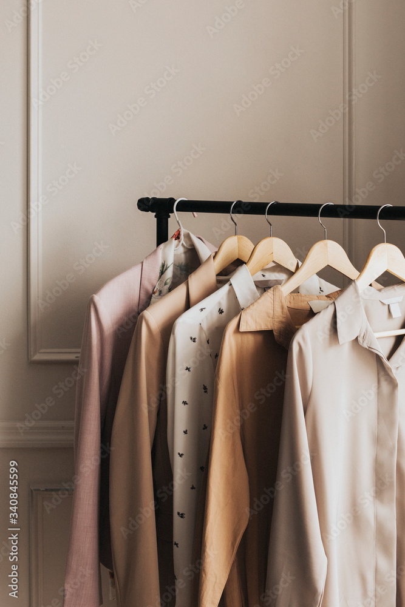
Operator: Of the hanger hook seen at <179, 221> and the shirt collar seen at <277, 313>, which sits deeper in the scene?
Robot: hanger hook
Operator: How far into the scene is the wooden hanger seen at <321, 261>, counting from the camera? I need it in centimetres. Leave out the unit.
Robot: 136
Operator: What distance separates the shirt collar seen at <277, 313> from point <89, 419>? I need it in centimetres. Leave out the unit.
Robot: 43
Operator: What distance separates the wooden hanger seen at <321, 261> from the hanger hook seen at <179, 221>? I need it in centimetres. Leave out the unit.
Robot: 32
